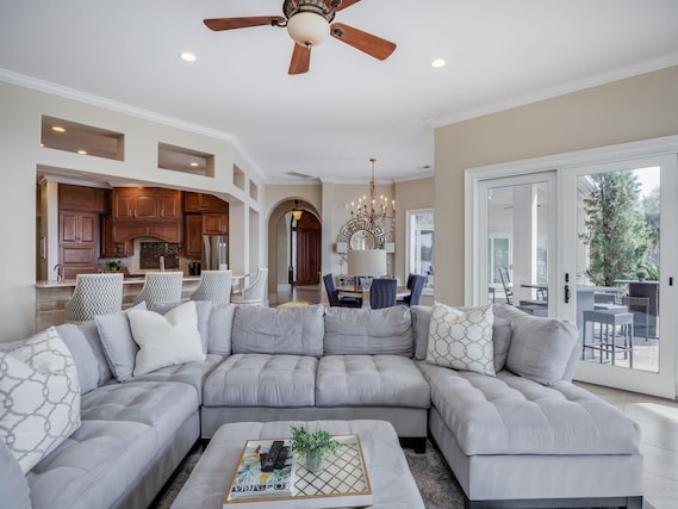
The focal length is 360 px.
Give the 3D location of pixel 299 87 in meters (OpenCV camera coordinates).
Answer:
(-0.41, -1.71, 3.73)

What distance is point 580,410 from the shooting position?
5.99ft

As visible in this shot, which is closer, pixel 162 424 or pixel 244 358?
pixel 162 424

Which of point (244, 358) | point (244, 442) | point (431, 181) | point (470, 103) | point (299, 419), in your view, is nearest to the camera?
point (244, 442)

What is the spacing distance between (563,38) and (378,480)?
11.1ft

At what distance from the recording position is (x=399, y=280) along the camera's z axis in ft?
26.0

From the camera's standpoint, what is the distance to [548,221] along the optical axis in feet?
12.8

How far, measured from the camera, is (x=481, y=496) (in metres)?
1.73

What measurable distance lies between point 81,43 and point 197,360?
273 centimetres

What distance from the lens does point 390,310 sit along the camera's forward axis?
309 cm

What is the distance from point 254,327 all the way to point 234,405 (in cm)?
77

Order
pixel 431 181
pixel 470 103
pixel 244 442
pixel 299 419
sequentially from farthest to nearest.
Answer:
pixel 431 181 > pixel 470 103 > pixel 299 419 > pixel 244 442

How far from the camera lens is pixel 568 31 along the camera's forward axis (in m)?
2.79

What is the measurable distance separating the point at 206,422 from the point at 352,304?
3.69 m

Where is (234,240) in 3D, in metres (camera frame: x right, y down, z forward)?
(-1.79, -0.24, 6.17)

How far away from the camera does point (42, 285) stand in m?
3.78

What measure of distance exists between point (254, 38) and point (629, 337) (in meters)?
4.29

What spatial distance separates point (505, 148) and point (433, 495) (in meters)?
3.54

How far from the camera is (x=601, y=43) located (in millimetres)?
2955

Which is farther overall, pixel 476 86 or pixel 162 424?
pixel 476 86

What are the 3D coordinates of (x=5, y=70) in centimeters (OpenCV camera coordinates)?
(-317, -174, 341)

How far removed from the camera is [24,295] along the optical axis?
3.63 metres
